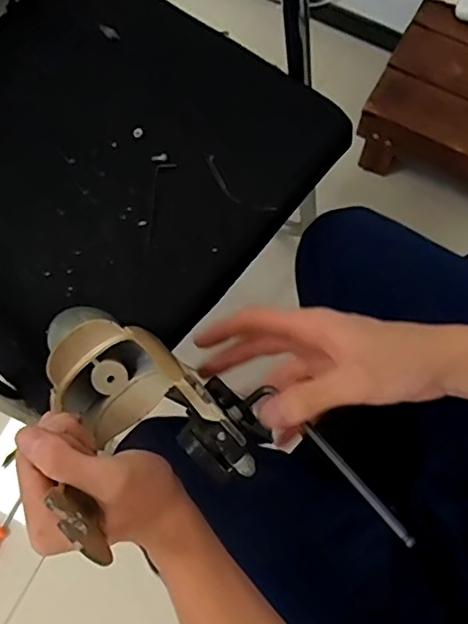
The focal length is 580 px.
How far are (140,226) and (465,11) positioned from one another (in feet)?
2.49

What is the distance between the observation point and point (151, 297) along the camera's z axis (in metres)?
0.63

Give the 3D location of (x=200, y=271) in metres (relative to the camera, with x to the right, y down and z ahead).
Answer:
(-0.036, -0.043, 0.626)

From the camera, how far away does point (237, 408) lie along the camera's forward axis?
0.34 metres

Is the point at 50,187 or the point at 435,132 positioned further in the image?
the point at 435,132

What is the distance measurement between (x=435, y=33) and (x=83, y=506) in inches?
40.45

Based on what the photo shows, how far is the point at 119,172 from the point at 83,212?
6.1cm

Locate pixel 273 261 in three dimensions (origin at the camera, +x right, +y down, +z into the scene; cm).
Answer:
(7.8, -9.8, 113.7)

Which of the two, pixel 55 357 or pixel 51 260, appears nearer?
pixel 55 357

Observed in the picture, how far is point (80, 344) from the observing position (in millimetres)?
443

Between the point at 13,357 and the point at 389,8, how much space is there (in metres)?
1.03

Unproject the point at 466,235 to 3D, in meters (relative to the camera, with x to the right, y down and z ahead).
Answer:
(0.478, -0.154, 1.200)

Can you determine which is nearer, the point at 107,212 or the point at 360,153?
the point at 107,212

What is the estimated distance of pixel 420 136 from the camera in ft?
3.24

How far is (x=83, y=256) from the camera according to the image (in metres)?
0.64

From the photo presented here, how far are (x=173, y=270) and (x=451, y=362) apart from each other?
360mm

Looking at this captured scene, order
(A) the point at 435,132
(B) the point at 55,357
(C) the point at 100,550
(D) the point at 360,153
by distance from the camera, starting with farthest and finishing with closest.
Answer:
1. (D) the point at 360,153
2. (A) the point at 435,132
3. (B) the point at 55,357
4. (C) the point at 100,550

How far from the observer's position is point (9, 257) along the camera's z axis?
0.63m

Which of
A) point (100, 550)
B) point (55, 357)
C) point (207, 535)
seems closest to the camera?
point (100, 550)

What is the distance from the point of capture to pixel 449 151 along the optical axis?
38.87 inches

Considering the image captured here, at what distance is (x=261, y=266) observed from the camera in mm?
1142

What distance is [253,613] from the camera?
13.05 inches

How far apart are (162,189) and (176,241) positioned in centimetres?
6.2
